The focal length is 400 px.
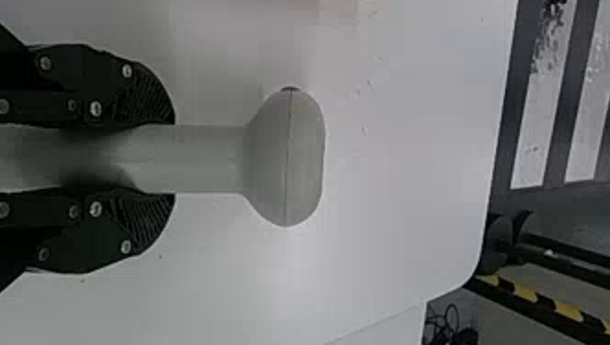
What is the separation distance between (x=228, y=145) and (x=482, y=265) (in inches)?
84.44

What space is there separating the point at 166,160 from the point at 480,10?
0.337m

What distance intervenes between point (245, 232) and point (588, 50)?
292.6 centimetres

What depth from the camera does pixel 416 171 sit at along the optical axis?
0.366 metres

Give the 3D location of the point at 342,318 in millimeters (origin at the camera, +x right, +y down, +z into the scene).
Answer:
(32, 124, 344)

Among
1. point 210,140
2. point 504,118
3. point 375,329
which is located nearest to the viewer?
point 210,140

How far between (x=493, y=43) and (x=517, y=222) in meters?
2.165

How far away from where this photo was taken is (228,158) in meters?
0.185

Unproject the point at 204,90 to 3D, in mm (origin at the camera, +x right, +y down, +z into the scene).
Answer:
(-58, -47, 228)

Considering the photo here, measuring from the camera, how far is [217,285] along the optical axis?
0.857ft

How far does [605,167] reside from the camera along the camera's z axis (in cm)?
305.9

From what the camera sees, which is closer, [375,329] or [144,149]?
[144,149]

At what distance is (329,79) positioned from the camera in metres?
0.283

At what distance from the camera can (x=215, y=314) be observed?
10.44 inches

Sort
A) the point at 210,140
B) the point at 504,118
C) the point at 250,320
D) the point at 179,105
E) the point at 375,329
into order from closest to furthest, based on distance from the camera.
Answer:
the point at 210,140 < the point at 179,105 < the point at 250,320 < the point at 375,329 < the point at 504,118

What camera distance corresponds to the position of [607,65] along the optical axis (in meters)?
2.670

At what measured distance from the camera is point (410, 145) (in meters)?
0.354

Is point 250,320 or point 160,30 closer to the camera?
point 160,30

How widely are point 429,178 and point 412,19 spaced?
147 millimetres

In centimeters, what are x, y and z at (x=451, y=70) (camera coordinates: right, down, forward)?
(13.6, -9.5, 36.8)

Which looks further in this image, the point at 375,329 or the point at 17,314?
the point at 375,329

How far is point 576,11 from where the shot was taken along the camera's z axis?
7.309 ft

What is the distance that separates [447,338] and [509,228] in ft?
2.174
